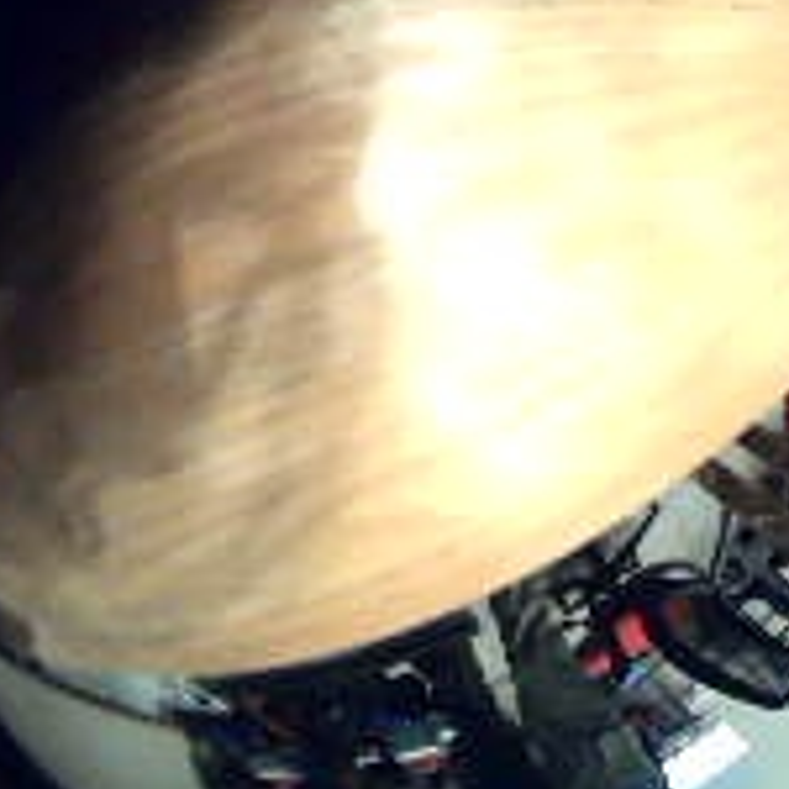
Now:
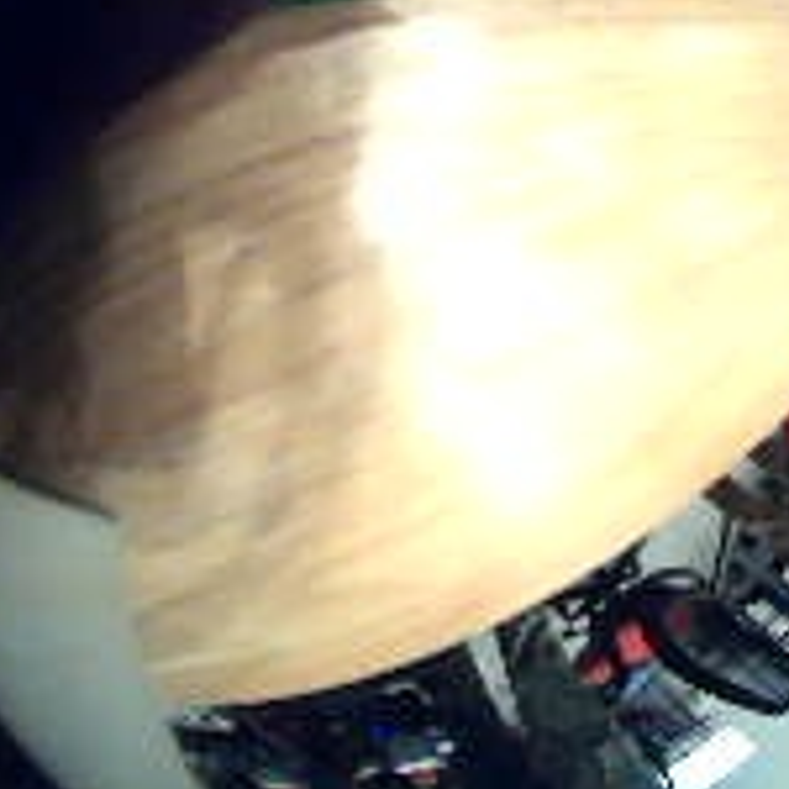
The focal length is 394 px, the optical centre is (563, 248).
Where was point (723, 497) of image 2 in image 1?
[723, 491]
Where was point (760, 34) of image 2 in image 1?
[769, 4]
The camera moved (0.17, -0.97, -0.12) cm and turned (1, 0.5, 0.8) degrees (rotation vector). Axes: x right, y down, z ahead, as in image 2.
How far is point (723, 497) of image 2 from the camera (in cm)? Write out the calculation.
In image 1: (723, 491)
Lens distortion: too large to triangulate
Depth ≈ 113.3 cm
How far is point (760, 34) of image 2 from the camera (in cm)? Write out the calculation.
In image 1: (769, 4)
Lens distortion: too large to triangulate
Depth ≈ 11.5 cm
